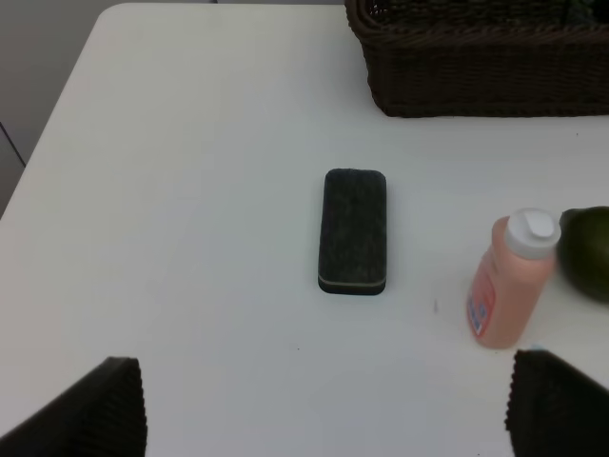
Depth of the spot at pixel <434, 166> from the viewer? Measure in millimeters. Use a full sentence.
The distance from the camera to the spot at pixel <434, 166> comes out to 425mm.
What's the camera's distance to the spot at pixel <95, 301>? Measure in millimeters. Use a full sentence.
As far as I can tell, the spot at pixel <95, 301> is 369mm from the camera.
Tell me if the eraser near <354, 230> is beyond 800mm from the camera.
No
